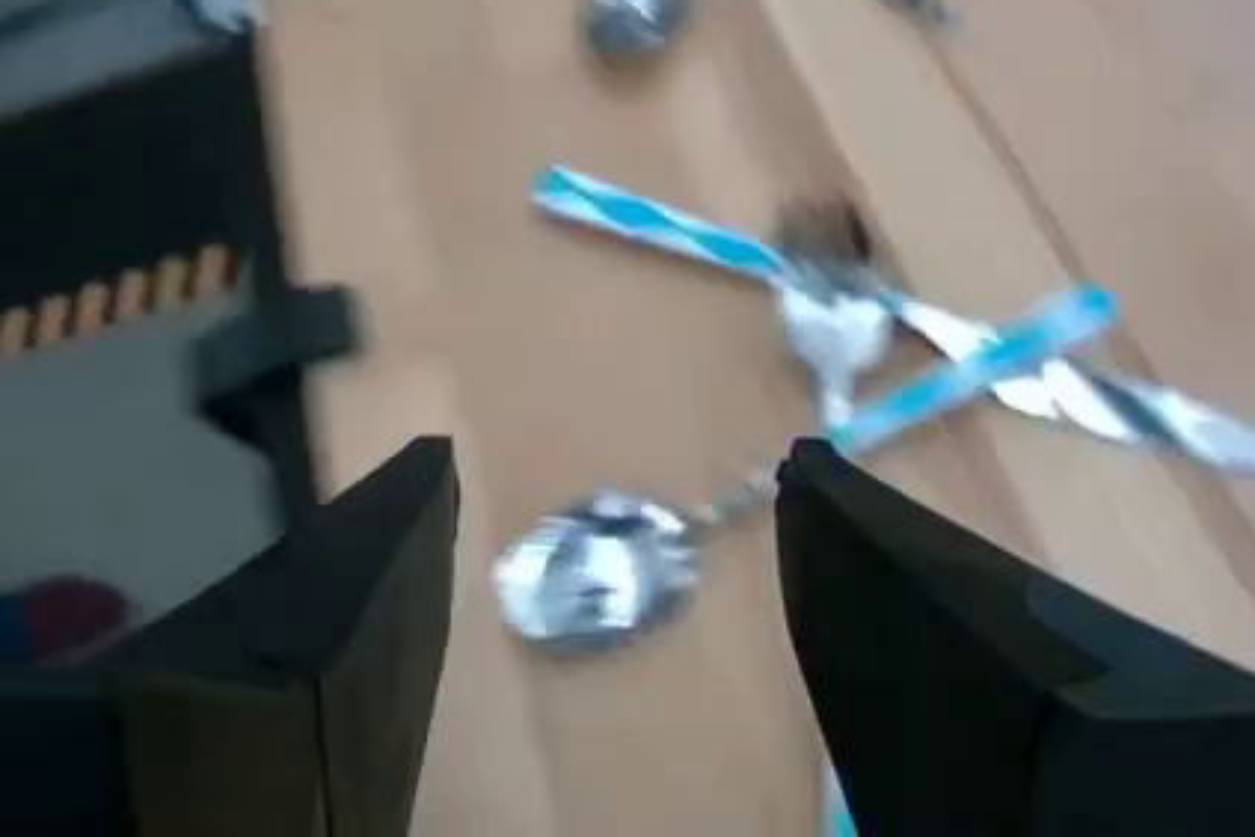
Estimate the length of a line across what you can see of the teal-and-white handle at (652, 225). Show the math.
Real span ≈ 8.2 cm
Edge pixels: (537, 182), (787, 276)
Span in pixels = √((787 − 537)² + (276 − 182)²) = 267 px
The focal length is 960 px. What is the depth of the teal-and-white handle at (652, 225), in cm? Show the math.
Depth = focal length × real span ÷ span in pixels = 960 × 8.2 ÷ 267 = 29.5 cm
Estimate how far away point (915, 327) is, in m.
0.27
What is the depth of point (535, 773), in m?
0.24
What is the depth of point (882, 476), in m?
0.25
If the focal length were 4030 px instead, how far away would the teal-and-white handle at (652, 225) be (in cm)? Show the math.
Depth = focal length × real span ÷ span in pixels = 4030 × 8.2 ÷ 267 = 123.8 cm
